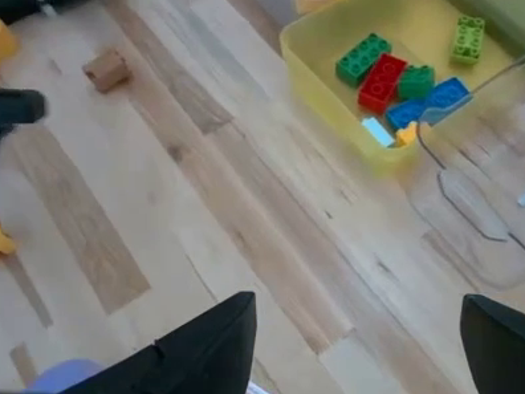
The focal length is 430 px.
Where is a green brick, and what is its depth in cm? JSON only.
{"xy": [359, 60], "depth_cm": 48.9}
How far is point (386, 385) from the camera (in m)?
0.380
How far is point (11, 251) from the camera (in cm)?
42.2
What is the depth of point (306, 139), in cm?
47.4
